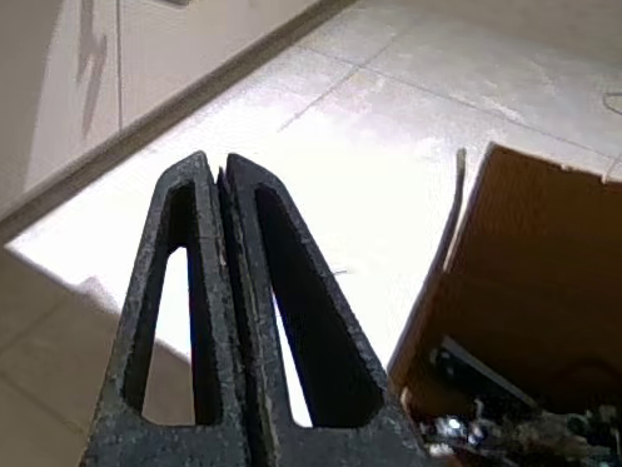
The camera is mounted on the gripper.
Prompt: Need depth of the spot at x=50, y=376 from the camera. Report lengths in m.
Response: I'd estimate 1.18 m.

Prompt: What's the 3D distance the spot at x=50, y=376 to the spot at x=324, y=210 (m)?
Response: Just about 0.68 m.

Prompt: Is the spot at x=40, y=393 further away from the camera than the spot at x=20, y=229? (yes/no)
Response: no

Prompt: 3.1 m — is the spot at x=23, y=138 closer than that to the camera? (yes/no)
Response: yes

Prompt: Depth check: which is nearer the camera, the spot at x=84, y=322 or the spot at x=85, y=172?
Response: That's the spot at x=84, y=322.

